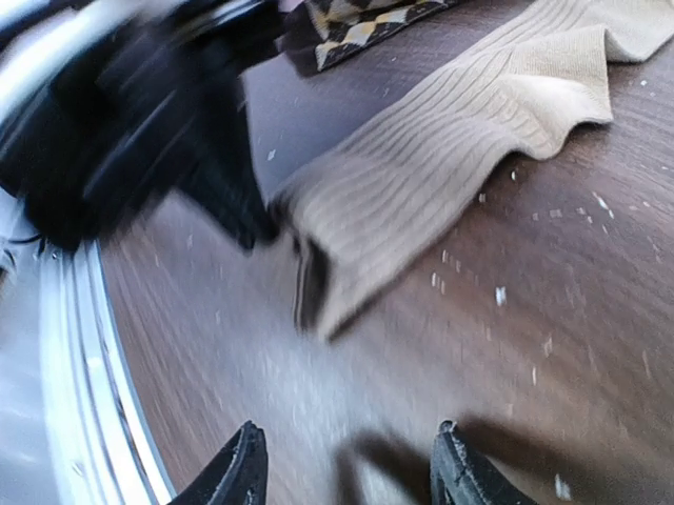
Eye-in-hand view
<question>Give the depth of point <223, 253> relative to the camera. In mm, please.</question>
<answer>178 millimeters</answer>
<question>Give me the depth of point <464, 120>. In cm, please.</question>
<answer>14.3 centimeters</answer>
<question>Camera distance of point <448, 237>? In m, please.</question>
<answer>0.125 meters</answer>
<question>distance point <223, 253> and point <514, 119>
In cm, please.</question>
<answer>15.2 centimeters</answer>
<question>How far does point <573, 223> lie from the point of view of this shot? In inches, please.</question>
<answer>4.1 inches</answer>
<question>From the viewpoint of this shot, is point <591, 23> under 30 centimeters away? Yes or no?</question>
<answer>Yes</answer>
